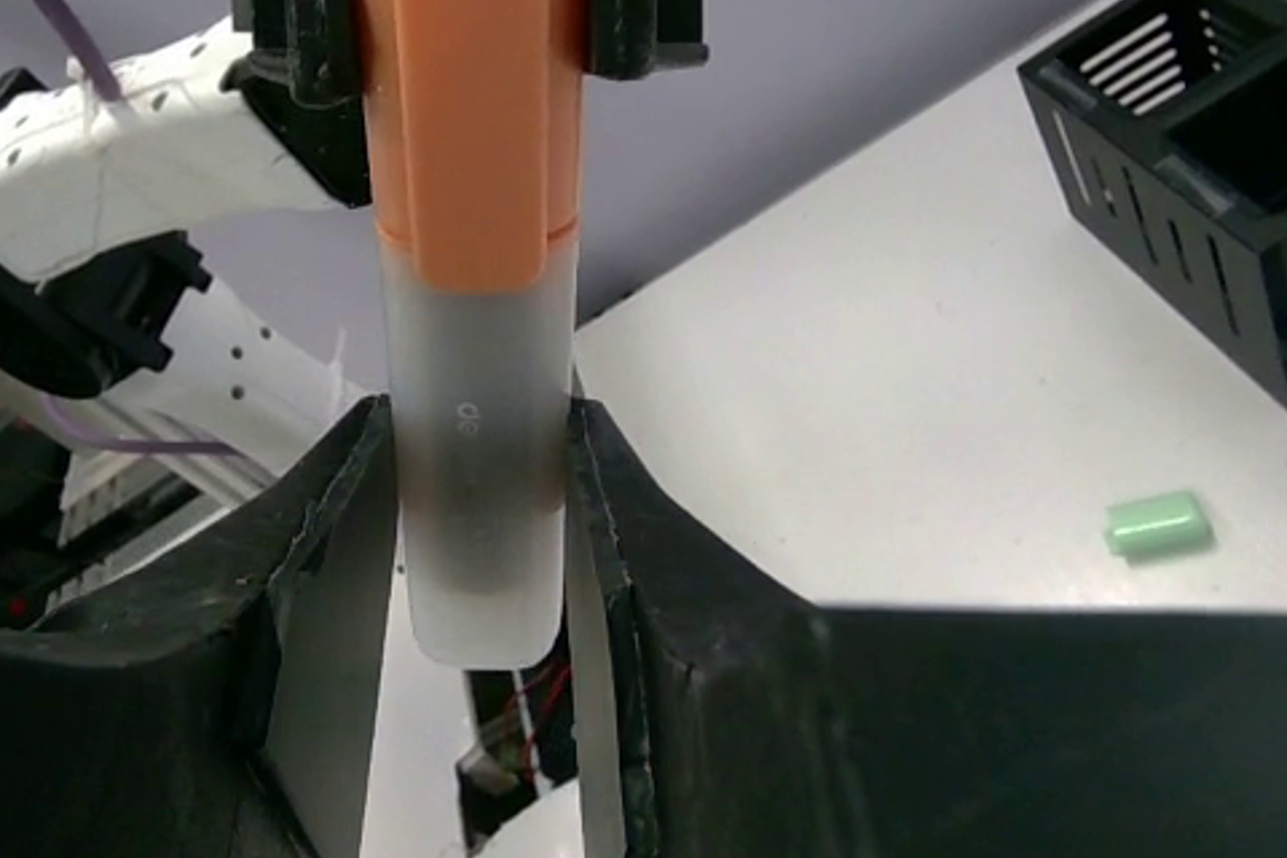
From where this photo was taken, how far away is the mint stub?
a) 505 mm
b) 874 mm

a

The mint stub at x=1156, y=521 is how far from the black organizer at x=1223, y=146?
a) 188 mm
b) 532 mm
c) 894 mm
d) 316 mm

a

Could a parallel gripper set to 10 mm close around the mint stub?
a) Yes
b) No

b

